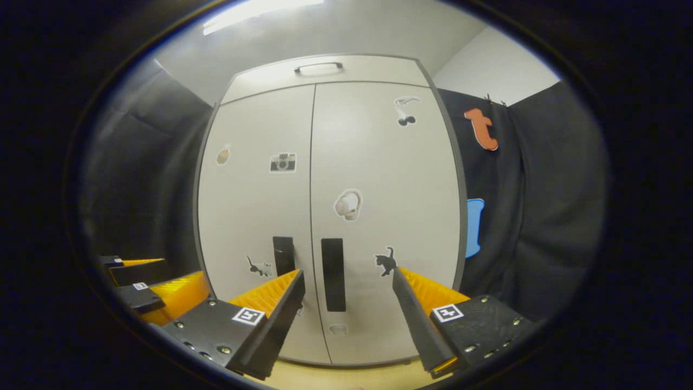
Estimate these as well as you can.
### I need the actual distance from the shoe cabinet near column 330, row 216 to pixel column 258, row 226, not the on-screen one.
The distance from the shoe cabinet near column 330, row 216 to pixel column 258, row 226 is 132 millimetres.

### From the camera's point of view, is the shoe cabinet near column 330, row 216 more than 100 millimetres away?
yes

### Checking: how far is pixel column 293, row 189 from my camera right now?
Seen from the camera, pixel column 293, row 189 lies at a depth of 275 millimetres.

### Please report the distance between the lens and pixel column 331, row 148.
The camera is separated from pixel column 331, row 148 by 273 millimetres.

